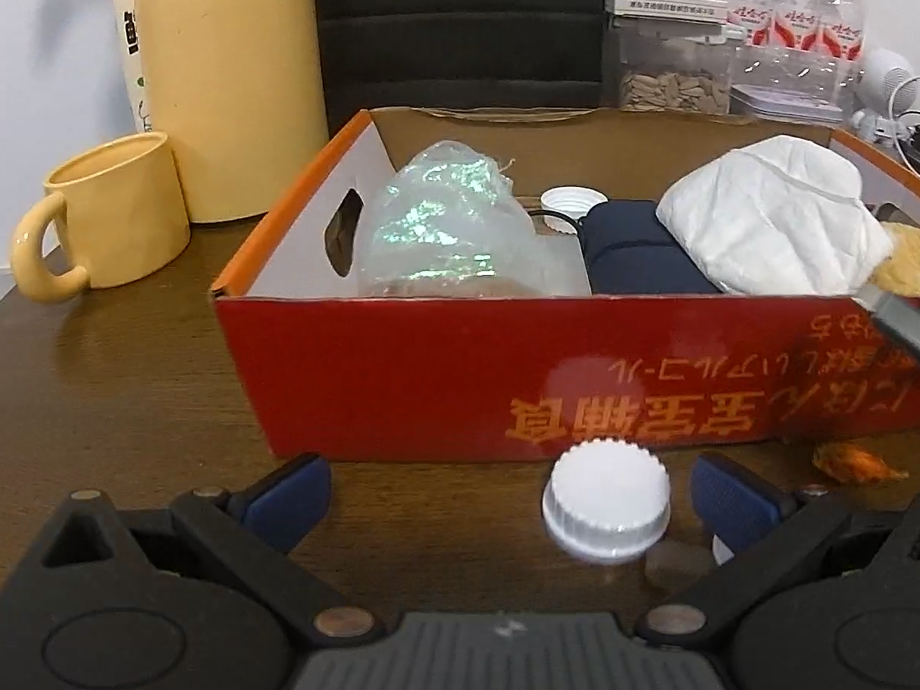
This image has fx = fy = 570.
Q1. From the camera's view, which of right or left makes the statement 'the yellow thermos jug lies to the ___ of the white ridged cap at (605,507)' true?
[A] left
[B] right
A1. [A]

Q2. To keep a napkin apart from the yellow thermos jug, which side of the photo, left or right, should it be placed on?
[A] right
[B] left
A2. [A]

